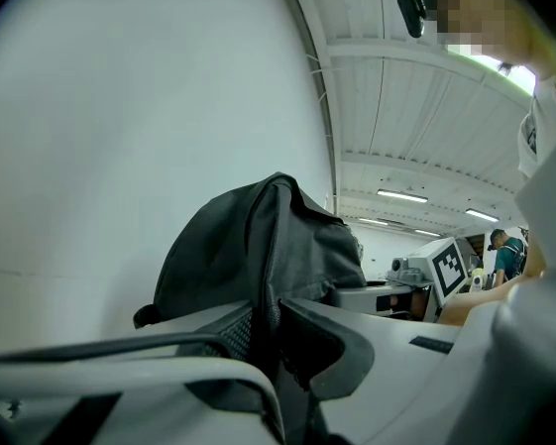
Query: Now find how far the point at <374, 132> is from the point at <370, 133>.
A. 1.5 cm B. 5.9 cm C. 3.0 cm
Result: B. 5.9 cm
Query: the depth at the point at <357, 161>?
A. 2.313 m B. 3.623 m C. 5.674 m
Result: A. 2.313 m
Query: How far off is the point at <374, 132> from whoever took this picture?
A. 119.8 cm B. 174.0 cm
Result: B. 174.0 cm
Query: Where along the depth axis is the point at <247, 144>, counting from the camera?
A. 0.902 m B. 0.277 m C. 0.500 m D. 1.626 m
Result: C. 0.500 m
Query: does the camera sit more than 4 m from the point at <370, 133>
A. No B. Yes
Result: A. No
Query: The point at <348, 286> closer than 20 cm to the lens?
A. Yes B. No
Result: A. Yes
